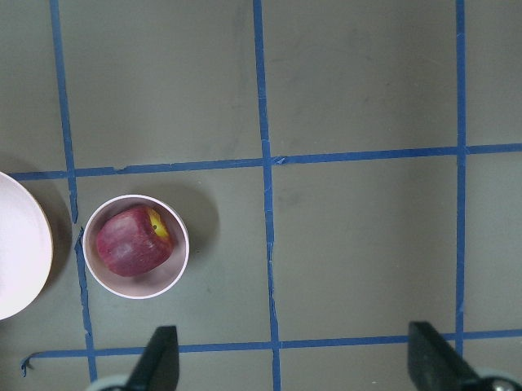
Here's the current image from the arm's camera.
Prompt: can u tell if the bowl near (145, 285) is left or right of gripper
Response: left

Prompt: Does the apple lie on the left-hand or right-hand side of the gripper?
Response: left

Prompt: How far does the arm still need to advance before the fingertips are even with the apple?
Response: 0.244 meters

Prompt: What forward advance puts the fingertips level with the bowl near (145, 285)?
Response: 0.271 meters

